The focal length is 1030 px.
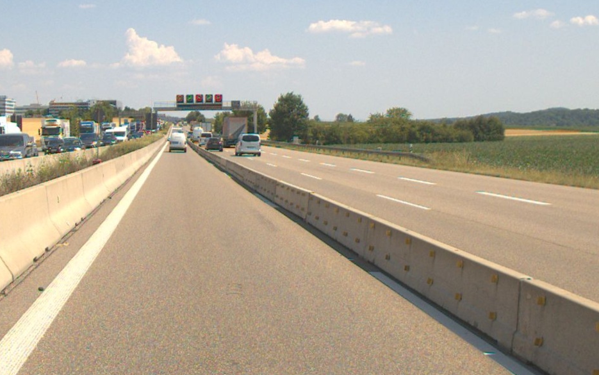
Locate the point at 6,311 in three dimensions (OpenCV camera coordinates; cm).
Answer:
(-258, 105, 900)

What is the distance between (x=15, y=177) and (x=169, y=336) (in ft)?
69.4

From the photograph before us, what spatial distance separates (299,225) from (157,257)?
552cm

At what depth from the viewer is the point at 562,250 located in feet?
51.1

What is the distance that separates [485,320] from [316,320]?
142 centimetres

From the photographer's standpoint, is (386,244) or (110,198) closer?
(386,244)

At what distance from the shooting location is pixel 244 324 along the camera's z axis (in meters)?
8.69

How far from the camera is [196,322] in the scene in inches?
344

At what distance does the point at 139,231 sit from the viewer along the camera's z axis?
1714 cm

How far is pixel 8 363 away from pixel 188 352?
1.29m

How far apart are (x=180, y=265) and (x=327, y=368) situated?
5.66m

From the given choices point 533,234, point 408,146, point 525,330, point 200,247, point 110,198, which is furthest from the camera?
point 408,146

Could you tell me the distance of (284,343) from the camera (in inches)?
314

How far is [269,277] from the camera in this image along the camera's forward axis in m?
11.7

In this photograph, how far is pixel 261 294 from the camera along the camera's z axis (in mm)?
10318

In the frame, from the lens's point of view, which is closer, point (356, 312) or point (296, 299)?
point (356, 312)

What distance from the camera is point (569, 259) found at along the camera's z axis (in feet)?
46.7

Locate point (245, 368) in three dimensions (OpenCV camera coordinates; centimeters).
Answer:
(-37, 116, 704)

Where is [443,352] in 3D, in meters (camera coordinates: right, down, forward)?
(1.04, 1.15, 7.78)

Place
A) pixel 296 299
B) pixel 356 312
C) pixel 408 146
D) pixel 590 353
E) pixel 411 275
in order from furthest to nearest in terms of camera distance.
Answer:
pixel 408 146 → pixel 411 275 → pixel 296 299 → pixel 356 312 → pixel 590 353

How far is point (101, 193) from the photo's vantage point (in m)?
24.2

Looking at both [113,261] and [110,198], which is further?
[110,198]

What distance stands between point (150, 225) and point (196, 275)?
6.63 meters
